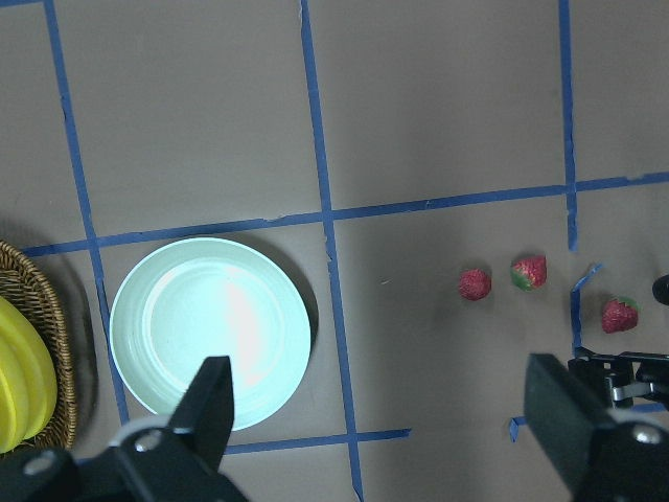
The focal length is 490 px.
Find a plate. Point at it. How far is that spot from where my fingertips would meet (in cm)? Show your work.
Where the fingertips would meet: pixel (378, 367), depth ≈ 15.9 cm
Plate: pixel (205, 297), depth ≈ 49.2 cm
Forward = object depth - fingertip depth = 49.2 - 15.9 = 33.3 cm
Right of the fingertips ≈ -15.0 cm
Down from the fingertips ≈ 1.0 cm
Distance = sqrt(forward^2 + right^2 + down^2) = sqrt(33.3^2 + (-15.0)^2 + 1.0^2) = 36.5 cm
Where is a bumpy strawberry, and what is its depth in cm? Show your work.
Location: (528, 271)
Opposite edges: (526, 258), (533, 288)
Apparent size = sqrt((533 - 526)^2 + (288 - 258)^2) = 31 px
Physical size ≈ 3.0 cm
Distance = focal length * physical size / apparent size = 490 * 3.0 / 31 = 47.4 cm
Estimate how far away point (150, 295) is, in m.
0.488
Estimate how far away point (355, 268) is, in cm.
49.0
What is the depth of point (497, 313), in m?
0.495
